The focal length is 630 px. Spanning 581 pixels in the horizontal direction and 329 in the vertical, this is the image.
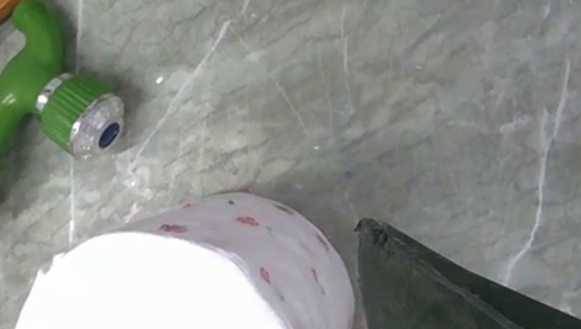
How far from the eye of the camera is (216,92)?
31.5 centimetres

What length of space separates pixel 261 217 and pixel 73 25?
15.8cm

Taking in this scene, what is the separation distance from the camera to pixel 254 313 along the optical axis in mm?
199

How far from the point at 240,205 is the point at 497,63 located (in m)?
0.128

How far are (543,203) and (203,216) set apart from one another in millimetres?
150

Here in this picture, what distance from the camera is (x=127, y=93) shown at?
32.4 cm

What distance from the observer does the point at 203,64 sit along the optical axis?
0.315 metres

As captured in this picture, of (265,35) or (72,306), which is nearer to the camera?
(72,306)

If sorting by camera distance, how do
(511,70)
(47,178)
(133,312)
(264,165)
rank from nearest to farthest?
(133,312), (511,70), (264,165), (47,178)

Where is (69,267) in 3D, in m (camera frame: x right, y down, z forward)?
(-0.077, 0.036, 0.211)

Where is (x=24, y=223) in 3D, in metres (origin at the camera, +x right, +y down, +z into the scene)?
(-0.152, 0.034, 0.343)

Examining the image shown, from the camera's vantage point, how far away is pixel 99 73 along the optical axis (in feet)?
1.071

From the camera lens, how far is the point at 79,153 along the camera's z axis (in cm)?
29.9

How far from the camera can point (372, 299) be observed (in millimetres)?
138

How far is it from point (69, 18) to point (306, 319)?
21.2 cm

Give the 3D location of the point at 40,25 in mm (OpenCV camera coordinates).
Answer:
(-130, -72, 311)

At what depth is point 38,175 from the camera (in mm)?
339

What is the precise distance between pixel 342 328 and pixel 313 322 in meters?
0.053

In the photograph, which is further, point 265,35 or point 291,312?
point 265,35

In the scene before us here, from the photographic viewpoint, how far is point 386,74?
299 mm

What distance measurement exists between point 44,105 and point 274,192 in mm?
122

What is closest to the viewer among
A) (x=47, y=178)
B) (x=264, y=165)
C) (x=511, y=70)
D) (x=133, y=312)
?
(x=133, y=312)

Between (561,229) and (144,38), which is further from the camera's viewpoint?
(144,38)
